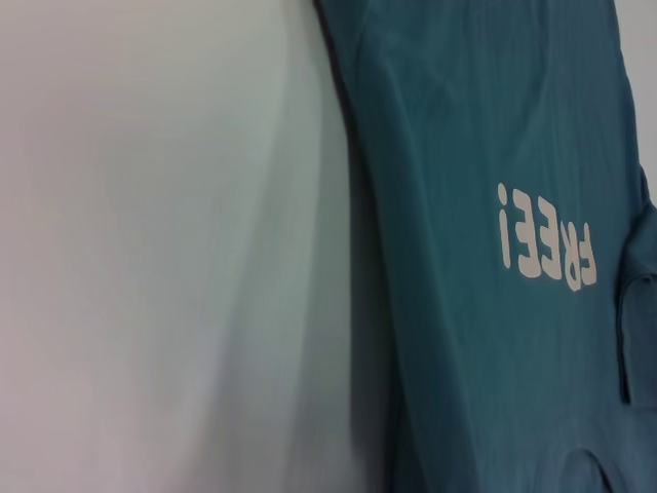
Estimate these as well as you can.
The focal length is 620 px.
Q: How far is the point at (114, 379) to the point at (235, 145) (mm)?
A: The point at (114, 379) and the point at (235, 145) are 87 mm apart.
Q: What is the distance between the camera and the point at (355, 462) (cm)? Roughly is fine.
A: Relative to the camera, the point at (355, 462) sits at a depth of 24 cm.
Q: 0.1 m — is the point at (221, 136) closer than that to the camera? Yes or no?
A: No
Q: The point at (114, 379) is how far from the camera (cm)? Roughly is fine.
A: The camera sees the point at (114, 379) at a depth of 17 cm.
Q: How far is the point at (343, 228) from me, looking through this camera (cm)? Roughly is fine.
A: In camera coordinates, the point at (343, 228) has a depth of 25 cm.
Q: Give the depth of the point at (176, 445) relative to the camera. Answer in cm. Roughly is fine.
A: Looking through the camera, the point at (176, 445) is about 18 cm away.
